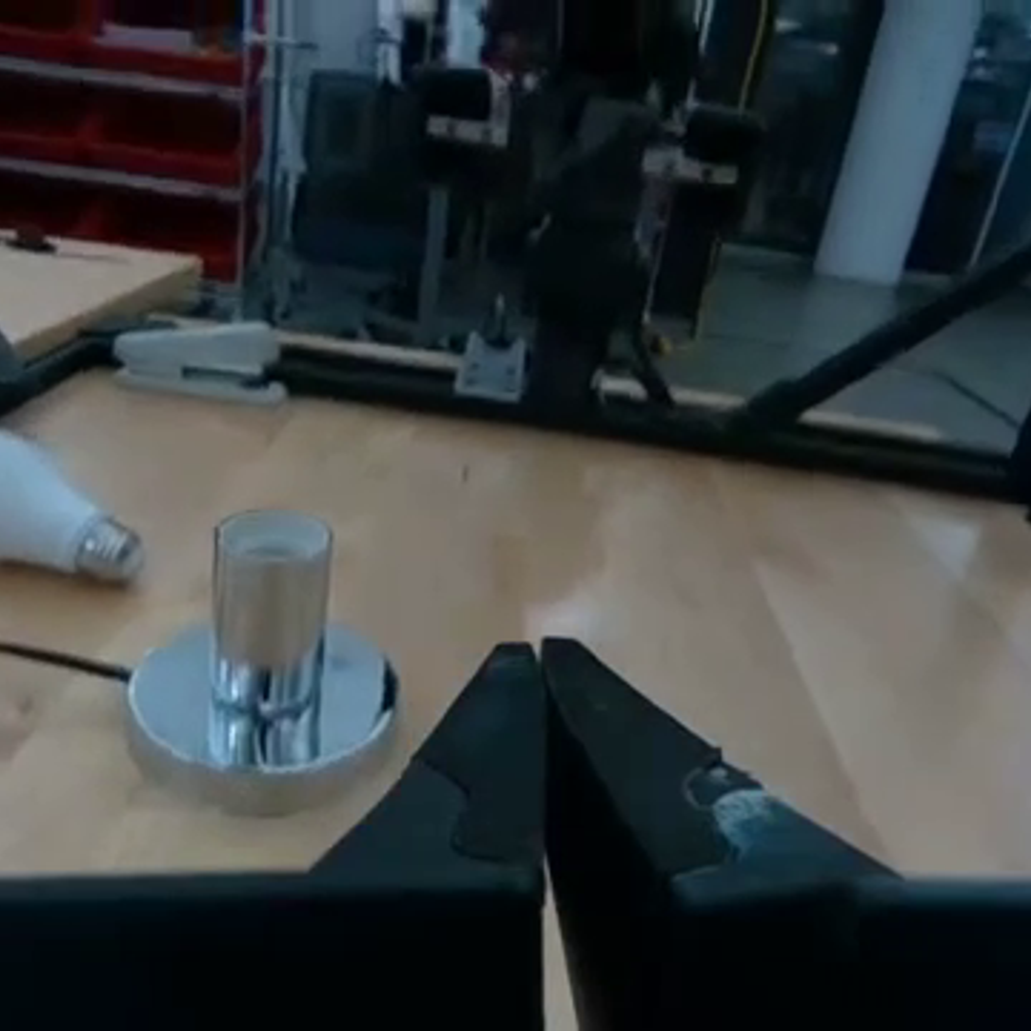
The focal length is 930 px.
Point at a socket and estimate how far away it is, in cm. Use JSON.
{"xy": [267, 671], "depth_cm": 31.3}
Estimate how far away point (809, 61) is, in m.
4.961
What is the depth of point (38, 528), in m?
0.410
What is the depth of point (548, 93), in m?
0.481
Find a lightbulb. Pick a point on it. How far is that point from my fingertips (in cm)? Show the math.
Where the fingertips would meet: at (539, 685), depth ≈ 11.0 cm
Lightbulb: at (18, 502), depth ≈ 41.0 cm
Ahead = object depth − fingertip depth = 41.0 − 11.0 = 30.0 cm
Right of the fingertips ≈ -20.4 cm
Down from the fingertips ≈ -2.8 cm
Total distance = √(ahead² + right² + down²) = √(30.0² + (-20.4)² + (-2.8)²) = 36.4 cm
